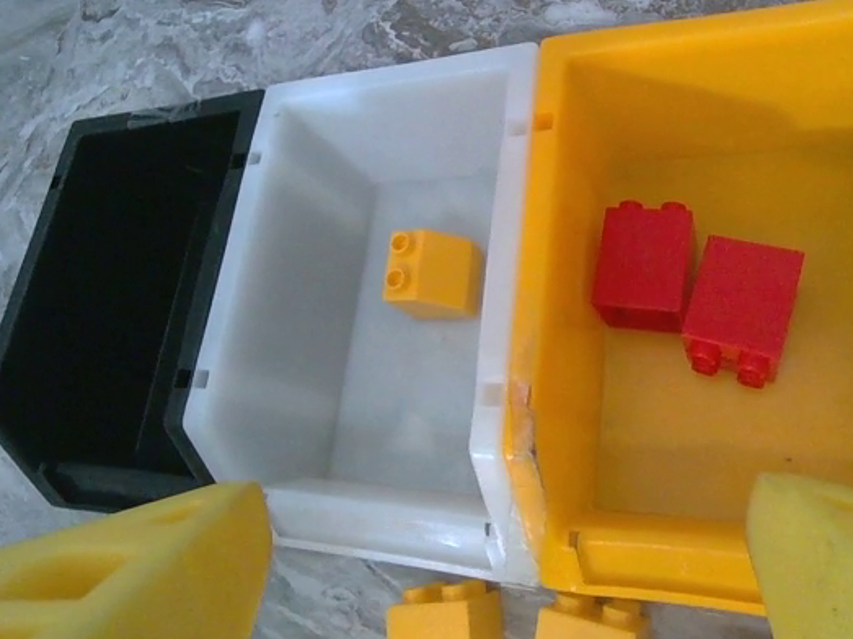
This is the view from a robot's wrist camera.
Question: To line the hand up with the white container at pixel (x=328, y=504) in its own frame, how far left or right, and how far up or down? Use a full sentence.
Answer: The alignment correction needed for the white container at pixel (x=328, y=504) in the end effector's frame is 0.063 m to the left and 0.104 m down.

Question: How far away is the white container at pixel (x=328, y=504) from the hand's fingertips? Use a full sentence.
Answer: Measured at the fingertips, my distance to the white container at pixel (x=328, y=504) is 0.160 m.

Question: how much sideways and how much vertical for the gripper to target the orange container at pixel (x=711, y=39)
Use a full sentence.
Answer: To line the gripper up with the orange container at pixel (x=711, y=39), it should move 0.066 m to the right and 0.052 m up.

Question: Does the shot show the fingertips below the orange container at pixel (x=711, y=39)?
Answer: Yes.

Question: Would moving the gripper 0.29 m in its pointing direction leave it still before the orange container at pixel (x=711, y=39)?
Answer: No.

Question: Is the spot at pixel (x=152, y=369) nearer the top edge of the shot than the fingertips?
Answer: Yes.

